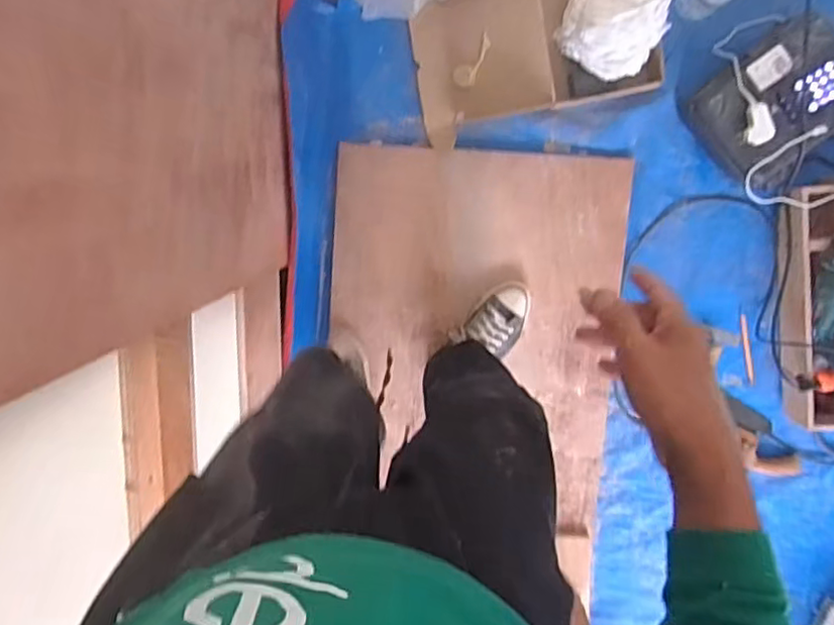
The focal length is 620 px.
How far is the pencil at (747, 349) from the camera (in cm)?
126.9
